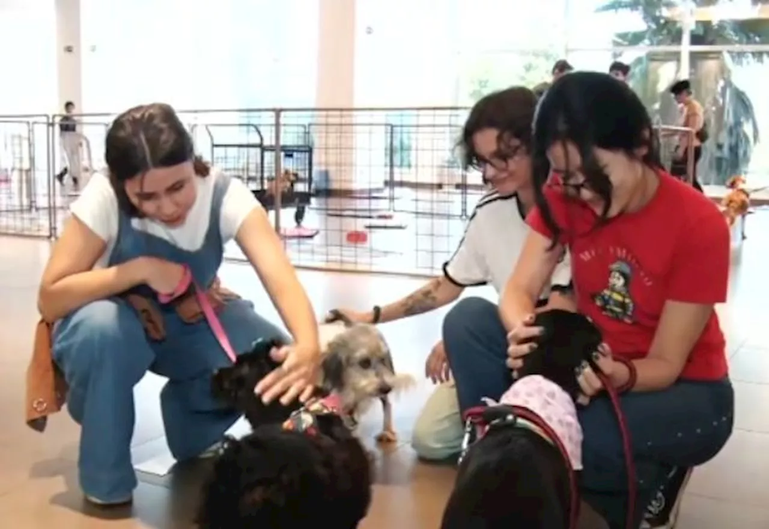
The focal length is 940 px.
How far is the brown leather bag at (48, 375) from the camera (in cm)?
196.8
